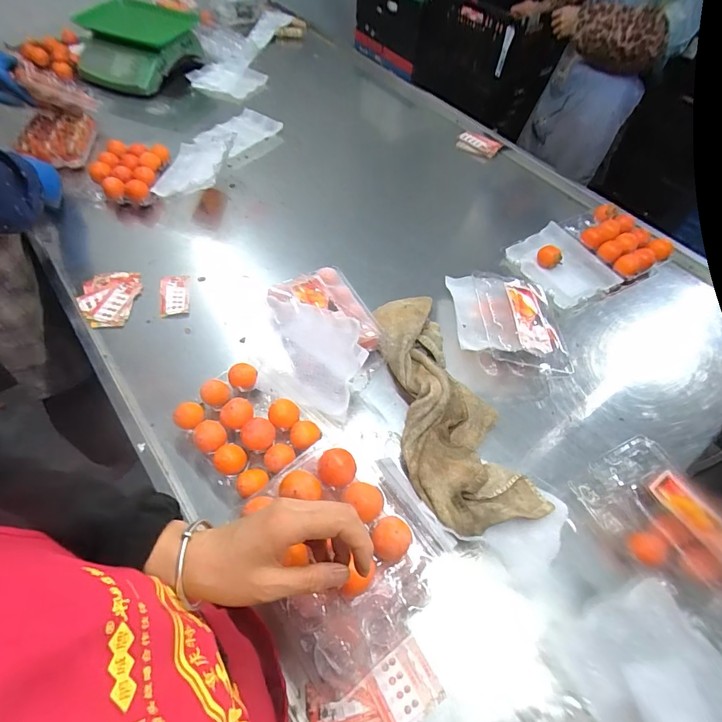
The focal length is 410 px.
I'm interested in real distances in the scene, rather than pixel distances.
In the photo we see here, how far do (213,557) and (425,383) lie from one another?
0.386 meters

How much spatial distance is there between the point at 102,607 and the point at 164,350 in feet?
1.801

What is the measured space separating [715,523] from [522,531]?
0.240 m

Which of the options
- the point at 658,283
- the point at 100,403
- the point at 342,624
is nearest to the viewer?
the point at 342,624

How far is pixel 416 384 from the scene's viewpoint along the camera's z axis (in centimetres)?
63.1

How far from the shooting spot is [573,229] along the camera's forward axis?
92.2cm

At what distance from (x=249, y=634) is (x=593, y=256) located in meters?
0.890

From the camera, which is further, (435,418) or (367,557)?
(435,418)

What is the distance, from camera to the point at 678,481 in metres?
0.536

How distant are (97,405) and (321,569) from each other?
89.4 centimetres

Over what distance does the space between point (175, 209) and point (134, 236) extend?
0.348 ft

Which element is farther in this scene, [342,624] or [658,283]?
[658,283]

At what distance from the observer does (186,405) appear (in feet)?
1.927

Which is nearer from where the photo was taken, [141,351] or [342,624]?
[342,624]

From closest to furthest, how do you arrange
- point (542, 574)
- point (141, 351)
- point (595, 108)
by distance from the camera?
point (542, 574) < point (141, 351) < point (595, 108)

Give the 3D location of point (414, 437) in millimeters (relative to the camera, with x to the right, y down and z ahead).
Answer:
(77, 110, 597)

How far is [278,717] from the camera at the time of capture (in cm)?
39.4

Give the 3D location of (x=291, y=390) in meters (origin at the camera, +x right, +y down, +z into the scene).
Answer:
(-0.109, 0.045, 0.646)

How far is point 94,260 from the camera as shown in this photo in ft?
2.784

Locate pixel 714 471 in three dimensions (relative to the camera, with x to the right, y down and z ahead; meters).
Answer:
(0.476, 0.149, 0.558)

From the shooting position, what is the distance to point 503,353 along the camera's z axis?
2.150ft

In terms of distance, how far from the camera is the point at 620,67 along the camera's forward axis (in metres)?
1.194

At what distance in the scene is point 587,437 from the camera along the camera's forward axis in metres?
0.650
